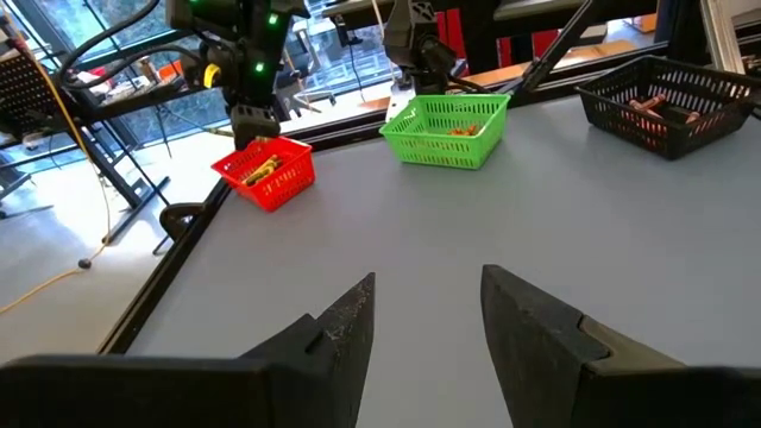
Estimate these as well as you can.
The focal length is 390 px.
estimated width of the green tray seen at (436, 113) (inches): 6.7
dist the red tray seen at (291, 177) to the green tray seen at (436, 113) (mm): 242
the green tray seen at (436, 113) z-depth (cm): 59.5
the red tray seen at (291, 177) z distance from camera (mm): 566
